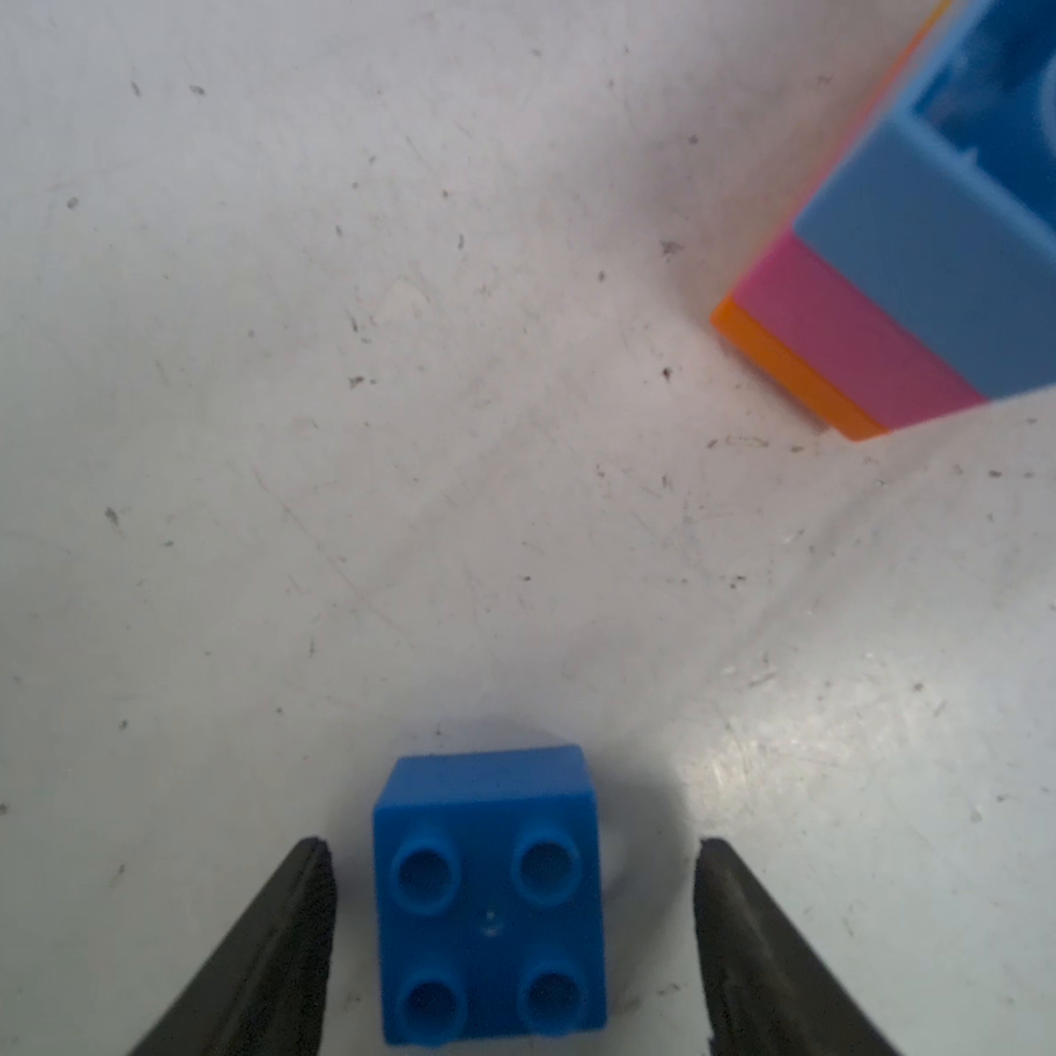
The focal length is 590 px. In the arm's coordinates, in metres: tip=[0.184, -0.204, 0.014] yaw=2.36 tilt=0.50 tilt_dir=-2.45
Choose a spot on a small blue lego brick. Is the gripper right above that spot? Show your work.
Small blue lego brick: pixel (485, 826)
Spot straight below the gripper: (512, 865)
Error right in the picture ≈ -0.004 m
Error up in the picture ≈ 0.013 m
Picture right, in the arm's axes = (cos(yaw), sin(yaw)) = (cos(2.36), sin(2.36)) = (-0.710, 0.704)
Picture up, in the arm's axes = (-sin(yaw), cos(yaw)) = (-0.704, -0.710)
Move = error right · picture right + error up · picture up = -0.004 · (-0.710, 0.704) + 0.013 · (-0.704, -0.710) = (-0.006, -0.012) m
Goal = tip + move = (0.184, -0.204) + (-0.006, -0.012) = (0.178, -0.216) m
Distance to move = √((-0.006)² + (-0.012)²) = 0.013 m
Lined up (within 0.02 m)? 0.013 < 0.02, so yes
